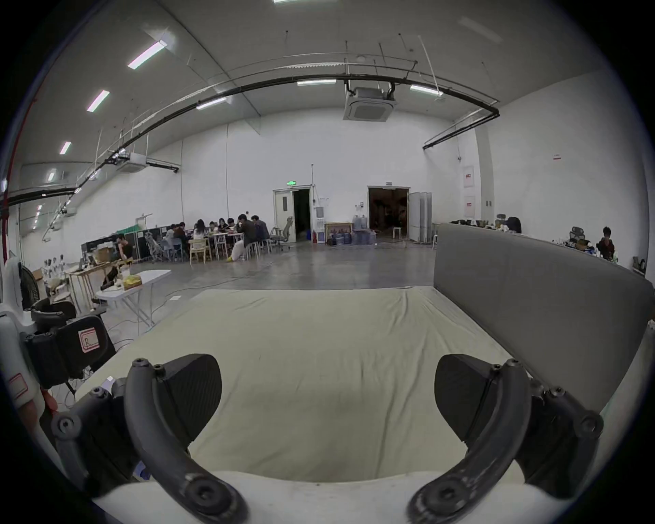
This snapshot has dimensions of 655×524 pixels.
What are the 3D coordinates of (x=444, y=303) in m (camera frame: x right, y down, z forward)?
(0.765, 0.272, 1.100)

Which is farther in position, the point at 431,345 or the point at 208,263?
the point at 208,263

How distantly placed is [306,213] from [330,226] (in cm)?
123.0

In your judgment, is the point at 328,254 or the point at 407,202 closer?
the point at 328,254

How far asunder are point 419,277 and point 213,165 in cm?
819.2

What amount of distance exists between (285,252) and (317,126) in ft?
16.10

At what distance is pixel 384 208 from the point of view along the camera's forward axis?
24.127ft

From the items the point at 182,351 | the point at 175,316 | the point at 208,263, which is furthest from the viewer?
the point at 208,263

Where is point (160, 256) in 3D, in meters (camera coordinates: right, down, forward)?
(-5.883, -0.200, 5.180)

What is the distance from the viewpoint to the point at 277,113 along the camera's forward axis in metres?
5.95

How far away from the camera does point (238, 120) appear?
19.578 ft

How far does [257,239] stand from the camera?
4880 mm

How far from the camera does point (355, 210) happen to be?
6926 mm

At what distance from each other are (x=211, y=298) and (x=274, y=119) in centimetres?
755.4

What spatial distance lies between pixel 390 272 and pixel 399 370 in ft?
10.19

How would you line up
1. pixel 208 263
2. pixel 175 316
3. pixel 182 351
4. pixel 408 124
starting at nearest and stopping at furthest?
pixel 182 351
pixel 175 316
pixel 208 263
pixel 408 124

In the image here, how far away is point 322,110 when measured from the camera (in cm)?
594.9

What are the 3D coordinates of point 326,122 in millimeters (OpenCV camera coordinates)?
(-17, -5262, 6089)

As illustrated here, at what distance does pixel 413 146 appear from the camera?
628.4cm

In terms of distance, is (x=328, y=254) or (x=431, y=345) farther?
(x=328, y=254)

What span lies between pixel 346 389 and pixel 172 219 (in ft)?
32.03

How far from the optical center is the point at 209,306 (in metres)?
1.20

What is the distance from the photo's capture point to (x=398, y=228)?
24.237 ft
